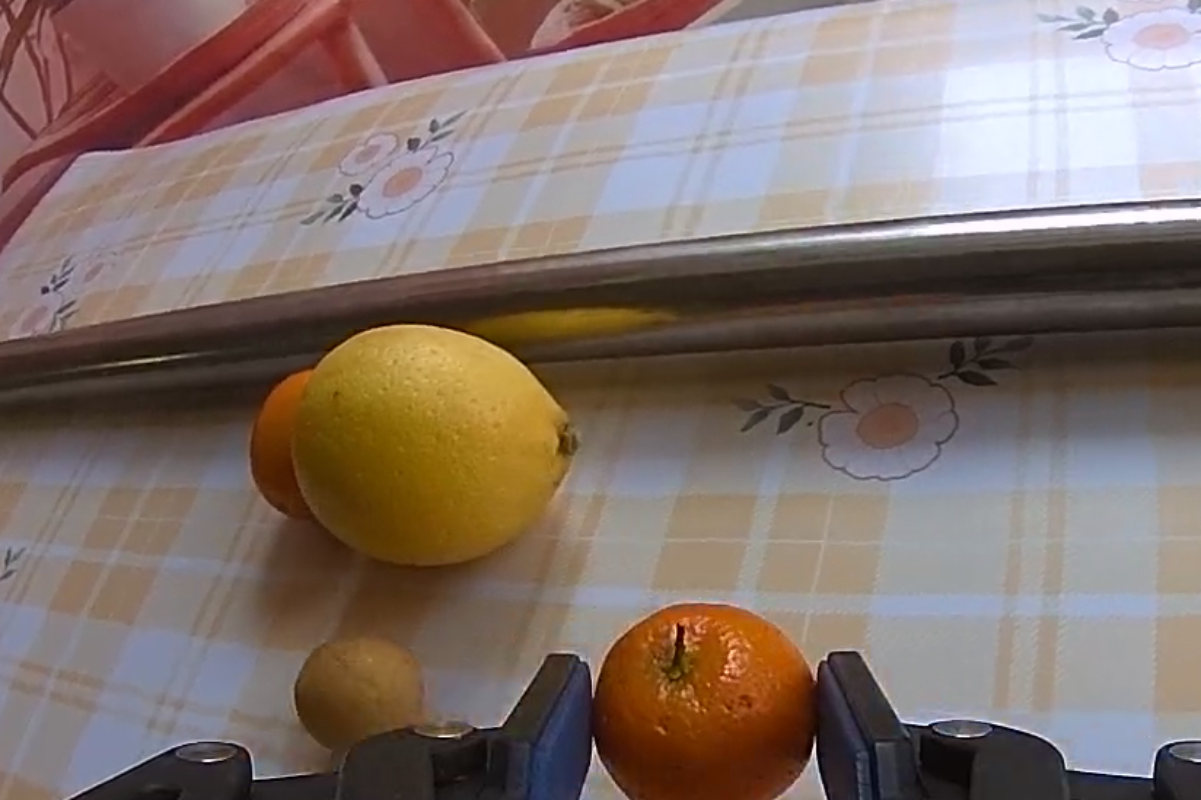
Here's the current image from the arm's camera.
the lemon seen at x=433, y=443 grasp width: 5.9 centimetres
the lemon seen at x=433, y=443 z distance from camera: 22.2 centimetres
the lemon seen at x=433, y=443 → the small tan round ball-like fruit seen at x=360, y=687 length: 5.3 centimetres
